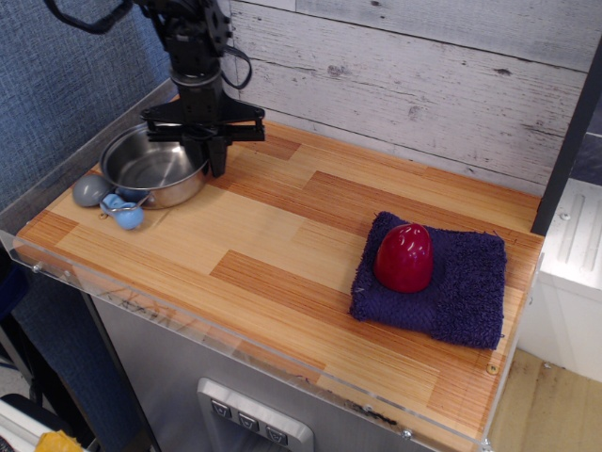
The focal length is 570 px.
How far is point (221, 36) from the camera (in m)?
0.429
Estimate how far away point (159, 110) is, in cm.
48.1
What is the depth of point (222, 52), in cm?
43.7
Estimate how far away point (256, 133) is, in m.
0.491
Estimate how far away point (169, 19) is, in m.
0.432
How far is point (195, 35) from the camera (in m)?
0.412
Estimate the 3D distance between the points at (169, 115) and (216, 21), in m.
0.096
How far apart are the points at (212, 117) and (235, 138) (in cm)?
3.5
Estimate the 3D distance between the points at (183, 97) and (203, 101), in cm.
1.6
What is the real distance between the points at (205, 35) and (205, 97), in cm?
5.2
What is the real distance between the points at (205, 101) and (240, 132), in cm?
4.6
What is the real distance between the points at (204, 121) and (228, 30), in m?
0.075
